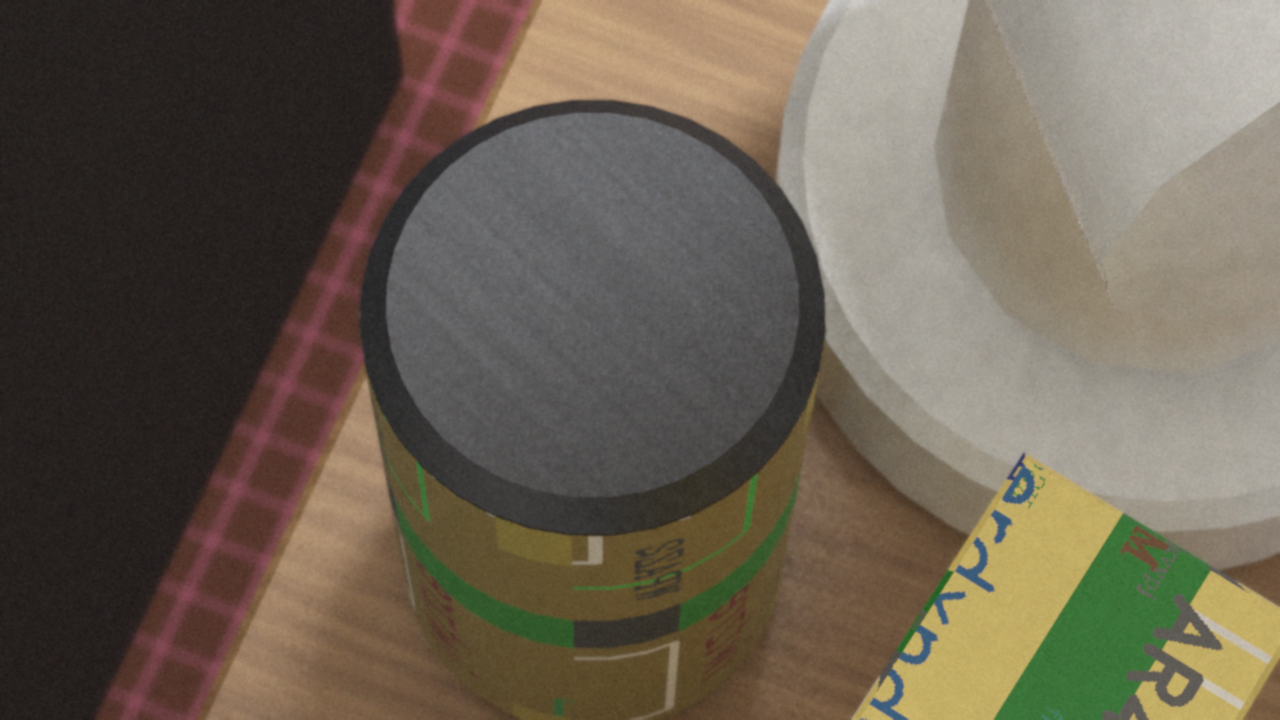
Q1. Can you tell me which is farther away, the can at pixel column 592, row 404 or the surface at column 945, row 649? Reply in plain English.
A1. The can at pixel column 592, row 404 sits farther back.

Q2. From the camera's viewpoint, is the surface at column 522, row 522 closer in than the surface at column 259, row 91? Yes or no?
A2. Yes

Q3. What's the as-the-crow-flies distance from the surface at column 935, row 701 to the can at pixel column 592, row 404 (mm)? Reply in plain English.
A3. Approximately 98 millimetres.

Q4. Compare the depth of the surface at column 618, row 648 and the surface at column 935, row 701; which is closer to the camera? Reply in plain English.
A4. The surface at column 935, row 701.

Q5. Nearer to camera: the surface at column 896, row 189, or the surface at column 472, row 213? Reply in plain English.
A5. The surface at column 472, row 213 sits closer.

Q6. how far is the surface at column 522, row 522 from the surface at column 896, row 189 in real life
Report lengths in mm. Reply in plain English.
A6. Looks like 134 millimetres.

